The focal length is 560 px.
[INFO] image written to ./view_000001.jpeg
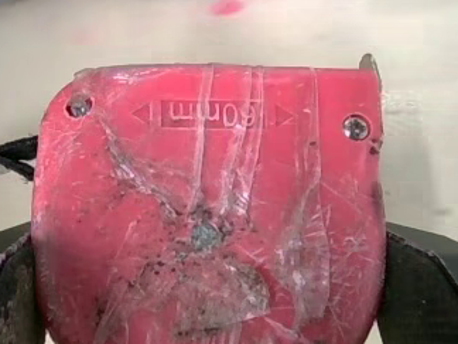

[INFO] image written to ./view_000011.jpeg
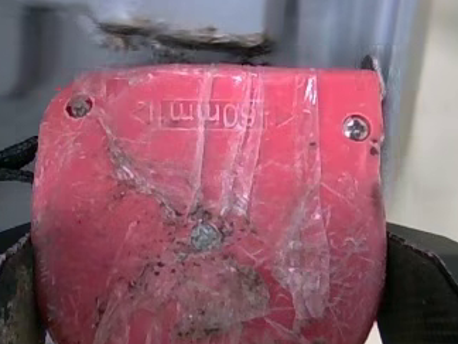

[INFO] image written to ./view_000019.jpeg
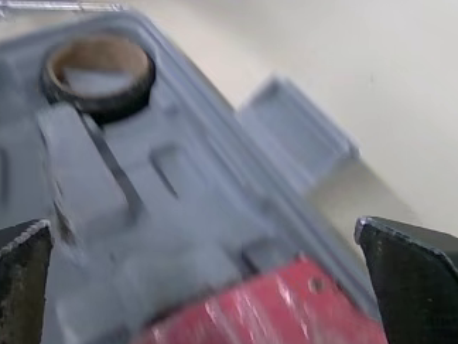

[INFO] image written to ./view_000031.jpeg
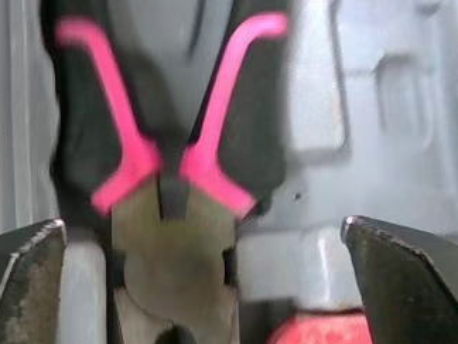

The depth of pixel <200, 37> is 14.2 cm.
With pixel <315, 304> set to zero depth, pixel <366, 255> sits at -3.2 cm.
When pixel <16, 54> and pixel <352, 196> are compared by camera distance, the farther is pixel <352, 196>.
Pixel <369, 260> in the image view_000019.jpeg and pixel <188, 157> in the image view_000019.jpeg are 9.3 cm apart.
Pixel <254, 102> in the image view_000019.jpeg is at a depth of 19.4 cm.
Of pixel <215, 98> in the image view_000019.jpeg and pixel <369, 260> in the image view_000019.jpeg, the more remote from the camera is pixel <215, 98> in the image view_000019.jpeg.
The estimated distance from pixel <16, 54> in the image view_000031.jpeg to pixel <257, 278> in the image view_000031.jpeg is 7.6 cm.
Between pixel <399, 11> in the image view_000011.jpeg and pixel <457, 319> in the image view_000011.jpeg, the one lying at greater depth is pixel <399, 11> in the image view_000011.jpeg.
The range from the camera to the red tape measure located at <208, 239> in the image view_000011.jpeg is 8.3 cm.
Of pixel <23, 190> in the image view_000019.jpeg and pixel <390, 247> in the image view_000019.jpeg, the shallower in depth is pixel <390, 247> in the image view_000019.jpeg.
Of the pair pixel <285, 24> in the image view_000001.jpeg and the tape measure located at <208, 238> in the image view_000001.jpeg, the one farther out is pixel <285, 24> in the image view_000001.jpeg.
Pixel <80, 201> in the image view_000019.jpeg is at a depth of 16.5 cm.
